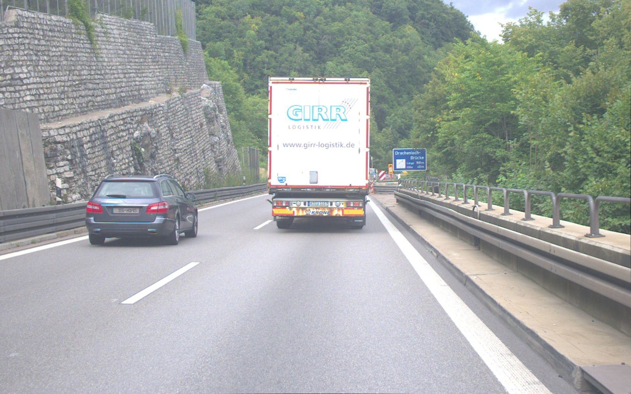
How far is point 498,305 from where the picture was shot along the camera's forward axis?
12715 millimetres

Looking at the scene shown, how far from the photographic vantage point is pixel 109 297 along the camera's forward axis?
13.5m

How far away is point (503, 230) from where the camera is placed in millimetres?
16003

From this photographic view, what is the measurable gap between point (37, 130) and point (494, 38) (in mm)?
27833

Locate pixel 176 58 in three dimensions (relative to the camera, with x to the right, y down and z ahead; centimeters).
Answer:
(-734, -719, 6055)

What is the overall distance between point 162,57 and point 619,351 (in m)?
48.3

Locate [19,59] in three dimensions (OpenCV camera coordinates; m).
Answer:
(-8.08, -3.63, 30.94)

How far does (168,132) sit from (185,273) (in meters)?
31.7

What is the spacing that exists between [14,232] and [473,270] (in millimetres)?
10941

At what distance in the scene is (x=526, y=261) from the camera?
15.1m

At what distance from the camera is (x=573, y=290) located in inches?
474

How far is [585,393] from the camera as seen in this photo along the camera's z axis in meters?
7.91

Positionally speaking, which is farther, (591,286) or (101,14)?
(101,14)

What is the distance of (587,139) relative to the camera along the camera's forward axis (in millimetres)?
29637

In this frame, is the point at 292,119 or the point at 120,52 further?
the point at 120,52

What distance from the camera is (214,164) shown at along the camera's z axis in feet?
209

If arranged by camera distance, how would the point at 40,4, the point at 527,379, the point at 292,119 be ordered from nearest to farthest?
1. the point at 527,379
2. the point at 292,119
3. the point at 40,4

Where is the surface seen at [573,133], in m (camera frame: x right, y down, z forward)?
(7.72, -1.77, 33.45)

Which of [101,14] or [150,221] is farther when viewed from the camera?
[101,14]

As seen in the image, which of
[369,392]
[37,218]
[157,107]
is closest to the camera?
[369,392]

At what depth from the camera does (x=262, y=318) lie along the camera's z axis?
1176 centimetres

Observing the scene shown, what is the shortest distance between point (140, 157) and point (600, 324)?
3180 centimetres

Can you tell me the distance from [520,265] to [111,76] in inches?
1144
